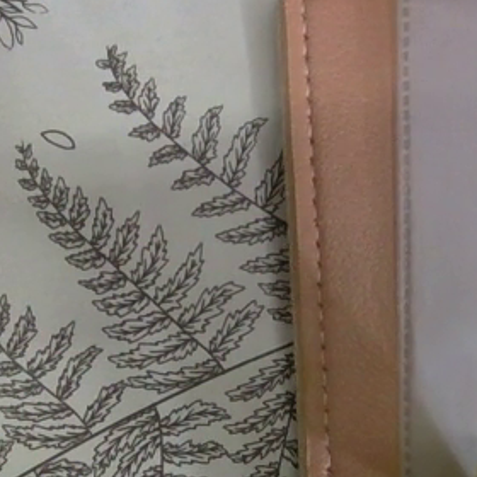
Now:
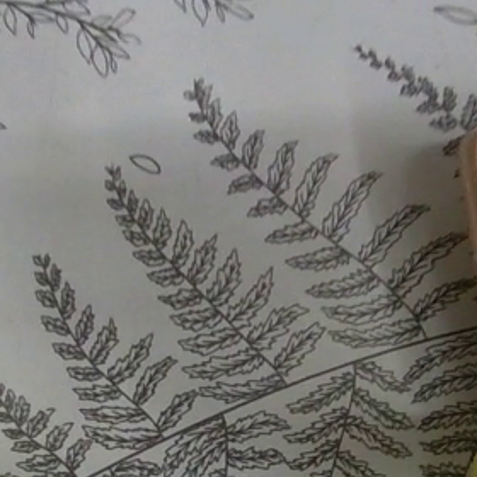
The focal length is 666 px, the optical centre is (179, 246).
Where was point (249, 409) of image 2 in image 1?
[184, 399]
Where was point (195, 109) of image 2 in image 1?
[109, 78]
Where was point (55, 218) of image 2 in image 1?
out of view
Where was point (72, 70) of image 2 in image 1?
out of view
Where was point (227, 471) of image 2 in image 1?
[163, 467]
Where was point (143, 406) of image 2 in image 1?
[68, 400]
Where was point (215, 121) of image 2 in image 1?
[132, 90]
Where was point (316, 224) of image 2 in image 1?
[247, 193]
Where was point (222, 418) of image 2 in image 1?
[154, 410]
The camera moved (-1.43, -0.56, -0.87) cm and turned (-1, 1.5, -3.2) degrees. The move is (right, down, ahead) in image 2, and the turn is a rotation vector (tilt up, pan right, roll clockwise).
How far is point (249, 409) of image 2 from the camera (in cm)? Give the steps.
Match in image 1: (184, 399)
Lens distortion: small
With the camera's turn undone = (184, 399) rotated by (1, -1.5, 3.2) degrees = (158, 386)
Shift in x = 158 - 249 = -91 px
Pixels from centre = 158 - 179 = -21 px
Depth = (focal length * move right - pixels from centre * move ahead) / shift = (666 * (-1.43) - (-21) * (-0.87)) / (-91) = (-952.38 - 18.27) / (-91) = -970.65 / (-91) = 10.7 cm
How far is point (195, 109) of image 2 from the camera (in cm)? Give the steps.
Match in image 1: (109, 78)
Lens distortion: small
With the camera's turn undone = (109, 78) rotated by (1, -1.5, 3.2) degrees = (101, 61)
Shift in x = 101 - 195 = -94 px
Pixels from centre = 101 - 179 = -78 px
Depth = (focal length * move right - pixels from centre * move ahead) / shift = (666 * (-1.43) - (-78) * (-0.87)) / (-94) = (-952.38 - 67.86) / (-94) = -1020.24 / (-94) = 10.9 cm
